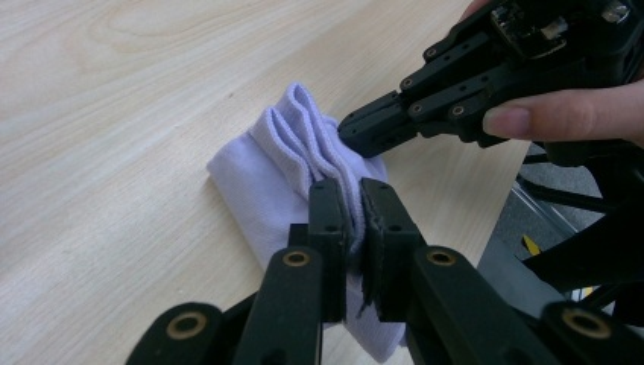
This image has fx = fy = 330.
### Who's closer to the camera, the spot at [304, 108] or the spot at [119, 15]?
The spot at [304, 108].

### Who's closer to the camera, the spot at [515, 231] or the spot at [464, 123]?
The spot at [464, 123].

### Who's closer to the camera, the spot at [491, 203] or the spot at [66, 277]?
The spot at [66, 277].

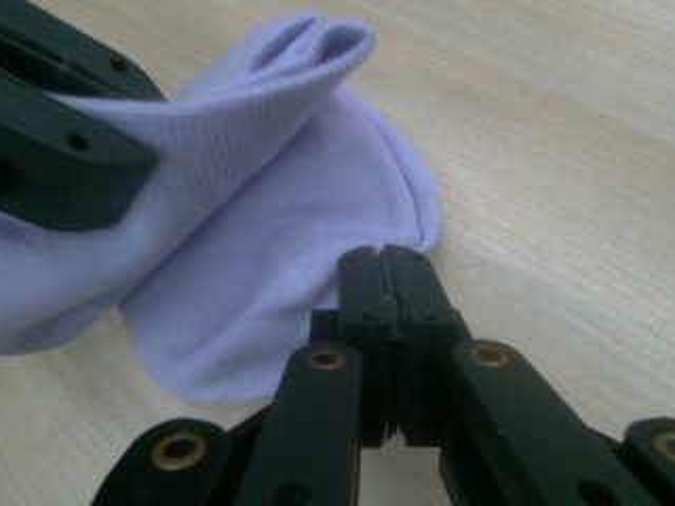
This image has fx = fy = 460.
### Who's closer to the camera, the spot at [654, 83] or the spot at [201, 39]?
The spot at [654, 83].

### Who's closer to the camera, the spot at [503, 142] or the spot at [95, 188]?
The spot at [95, 188].

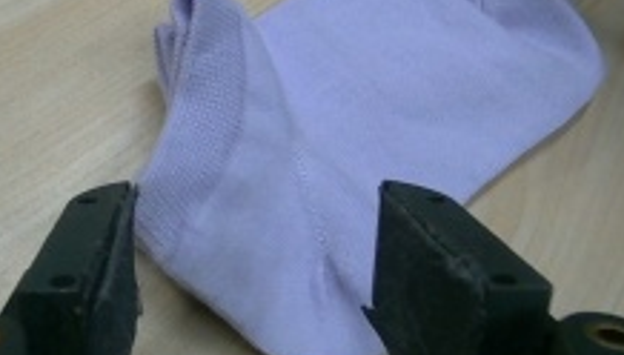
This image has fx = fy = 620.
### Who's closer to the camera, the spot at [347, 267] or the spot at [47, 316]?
The spot at [47, 316].

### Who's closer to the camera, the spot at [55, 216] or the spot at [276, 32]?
The spot at [55, 216].

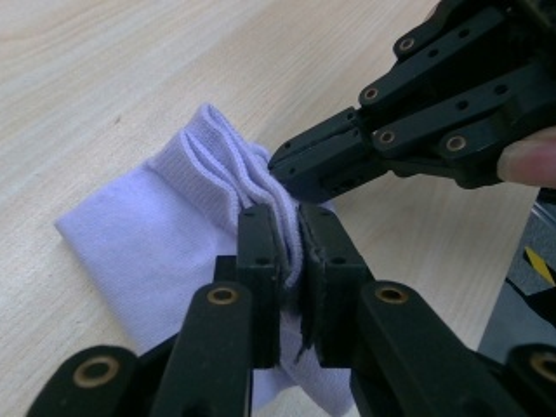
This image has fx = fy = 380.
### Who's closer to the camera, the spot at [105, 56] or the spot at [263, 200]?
The spot at [263, 200].

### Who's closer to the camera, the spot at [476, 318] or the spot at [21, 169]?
The spot at [21, 169].

